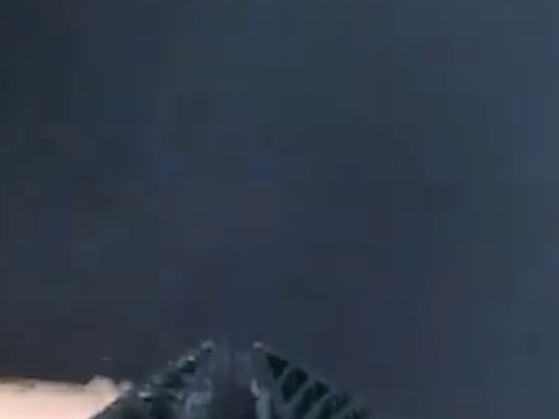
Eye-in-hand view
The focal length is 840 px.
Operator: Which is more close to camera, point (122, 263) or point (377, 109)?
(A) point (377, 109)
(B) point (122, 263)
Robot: B
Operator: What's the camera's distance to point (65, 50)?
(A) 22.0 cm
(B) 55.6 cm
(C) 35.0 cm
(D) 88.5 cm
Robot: A
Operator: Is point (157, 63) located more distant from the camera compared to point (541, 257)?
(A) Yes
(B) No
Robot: B
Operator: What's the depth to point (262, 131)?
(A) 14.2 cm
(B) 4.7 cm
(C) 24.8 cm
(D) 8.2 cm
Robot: C
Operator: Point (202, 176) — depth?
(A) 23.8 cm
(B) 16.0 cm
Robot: A
